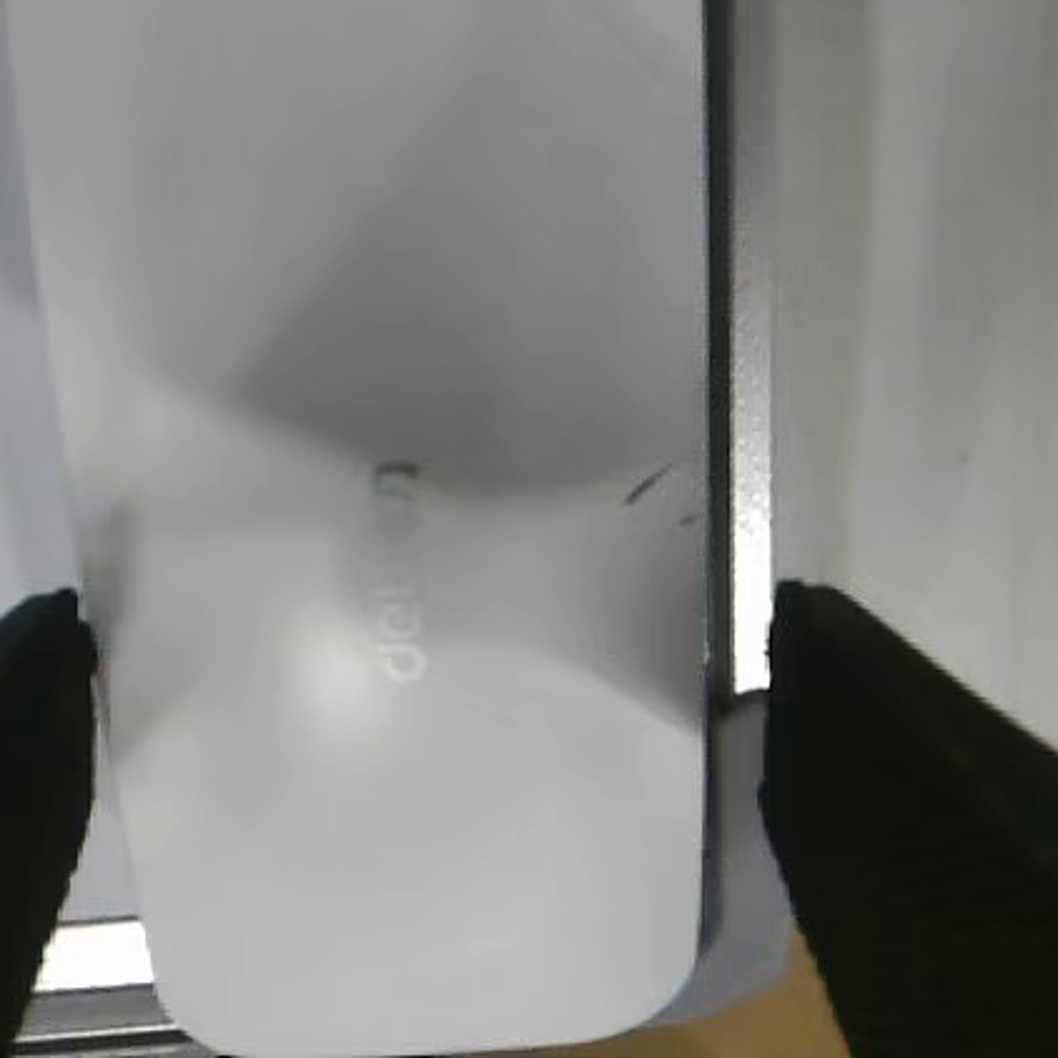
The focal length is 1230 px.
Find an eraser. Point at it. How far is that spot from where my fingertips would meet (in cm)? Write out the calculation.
Where the fingertips would meet: at (425, 668), depth ≈ 12.1 cm
Eraser: at (369, 429), depth ≈ 11.2 cm
Ahead = object depth - fingertip depth = 11.2 - 12.1 = -0.9 cm
Right of the fingertips ≈ -0.5 cm
Down from the fingertips ≈ -2.4 cm
Total distance = sqrt(ahead^2 + right^2 + down^2) = sqrt((-0.9)^2 + (-0.5)^2 + (-2.4)^2) = 2.6 cm
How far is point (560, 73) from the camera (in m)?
0.11
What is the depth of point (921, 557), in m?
0.17
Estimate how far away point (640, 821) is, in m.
0.13
